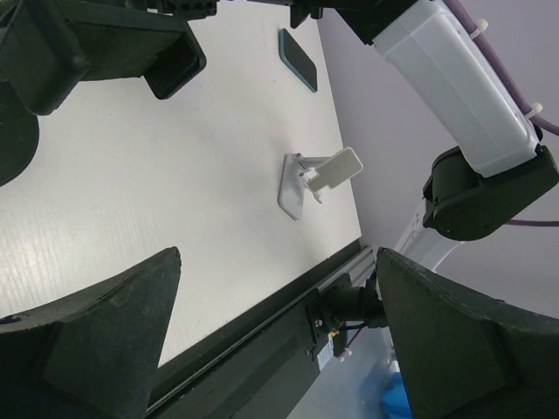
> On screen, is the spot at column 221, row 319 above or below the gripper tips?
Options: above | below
below
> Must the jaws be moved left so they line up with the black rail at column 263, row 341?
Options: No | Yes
Yes
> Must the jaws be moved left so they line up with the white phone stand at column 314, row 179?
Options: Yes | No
No
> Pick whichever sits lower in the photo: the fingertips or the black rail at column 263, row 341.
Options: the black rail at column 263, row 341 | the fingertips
the black rail at column 263, row 341
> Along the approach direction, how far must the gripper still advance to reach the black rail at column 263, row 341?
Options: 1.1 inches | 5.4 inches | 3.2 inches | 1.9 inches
3.2 inches
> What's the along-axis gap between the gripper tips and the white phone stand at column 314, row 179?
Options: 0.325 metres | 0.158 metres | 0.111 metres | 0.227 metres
0.325 metres
